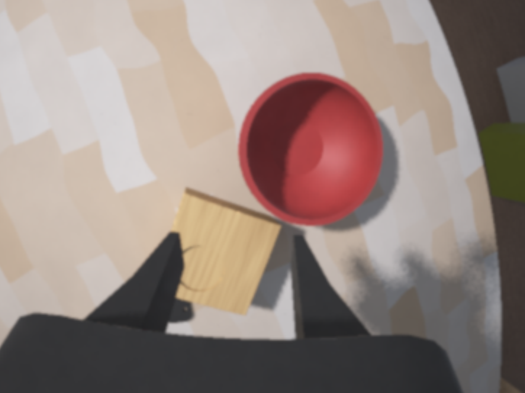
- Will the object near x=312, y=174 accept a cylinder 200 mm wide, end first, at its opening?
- no
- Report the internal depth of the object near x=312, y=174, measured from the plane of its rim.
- roughly 42 mm
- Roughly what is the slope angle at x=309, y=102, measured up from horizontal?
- roughly 45 deg
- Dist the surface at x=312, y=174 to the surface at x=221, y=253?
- roughly 96 mm
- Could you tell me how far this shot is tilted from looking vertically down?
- roughly 15 deg
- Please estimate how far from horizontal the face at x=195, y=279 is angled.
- roughly 1 deg
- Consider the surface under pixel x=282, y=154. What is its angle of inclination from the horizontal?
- roughly 0 deg
